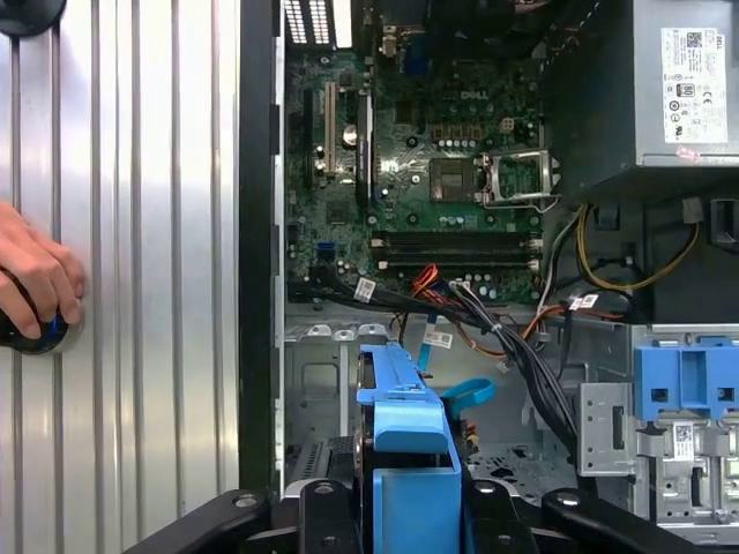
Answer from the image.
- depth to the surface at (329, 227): 43.8cm
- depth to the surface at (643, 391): 28.6cm
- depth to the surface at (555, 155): 42.3cm
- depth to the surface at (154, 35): 45.7cm
